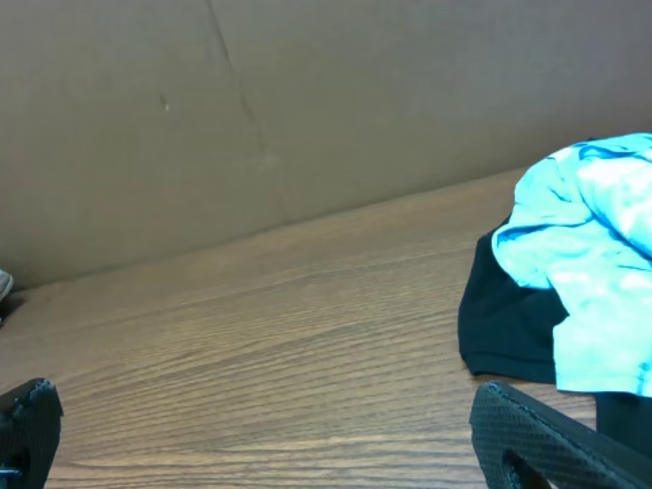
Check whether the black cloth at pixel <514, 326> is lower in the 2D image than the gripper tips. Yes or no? No.
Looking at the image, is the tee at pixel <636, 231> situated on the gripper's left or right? Right.
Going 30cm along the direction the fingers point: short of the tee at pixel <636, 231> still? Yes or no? No.
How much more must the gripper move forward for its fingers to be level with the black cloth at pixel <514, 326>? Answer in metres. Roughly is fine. 0.19m.
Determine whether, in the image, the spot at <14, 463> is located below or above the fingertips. Below.
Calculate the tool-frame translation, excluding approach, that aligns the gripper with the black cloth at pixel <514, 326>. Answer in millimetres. 180mm to the right, 116mm down.
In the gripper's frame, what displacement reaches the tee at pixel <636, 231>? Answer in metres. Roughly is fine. 0.28m to the right, 0.06m down, 0.24m forward.
